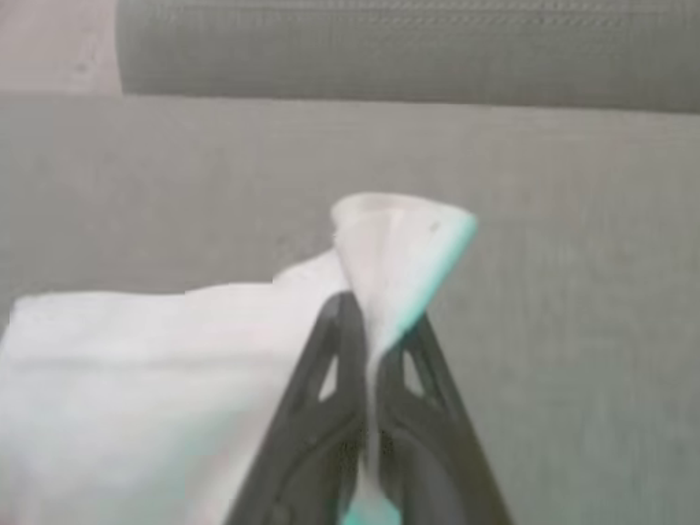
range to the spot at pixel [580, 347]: 0.204 meters
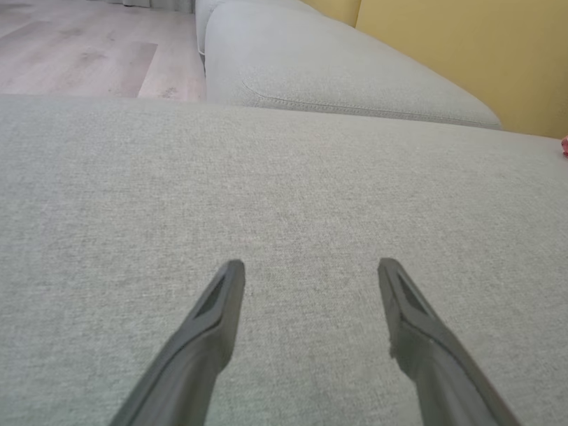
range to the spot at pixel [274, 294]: 0.152 meters
